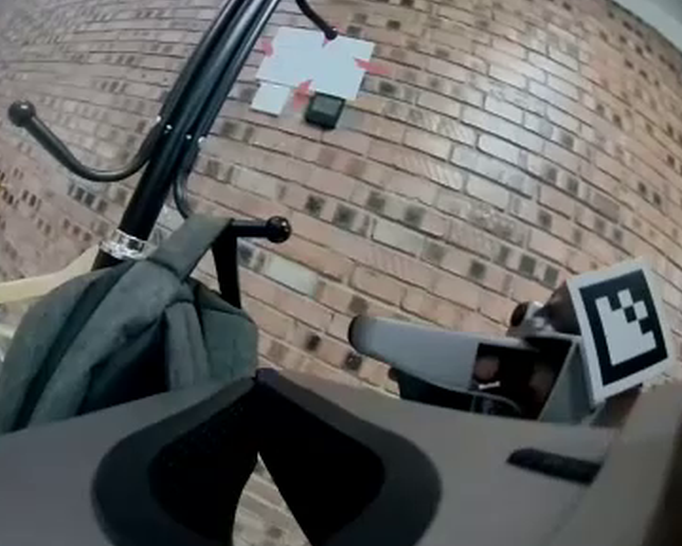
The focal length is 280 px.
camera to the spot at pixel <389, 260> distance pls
65.9 centimeters

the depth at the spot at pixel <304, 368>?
65.0 centimeters

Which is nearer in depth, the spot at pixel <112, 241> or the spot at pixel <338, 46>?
The spot at pixel <112, 241>

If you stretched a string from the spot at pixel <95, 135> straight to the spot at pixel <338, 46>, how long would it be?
84.1 centimeters

